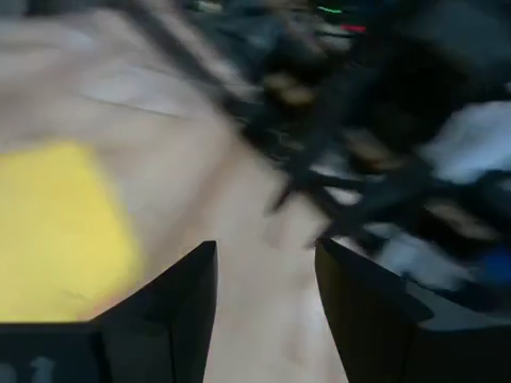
Estimate the left/right move needed to align the gripper with the yellow towel located at <13, 249>.
14.7 cm to the left
Advance the TCP 6.3 cm along its approach direction: would it remain short of the yellow towel located at <13, 249>?
yes
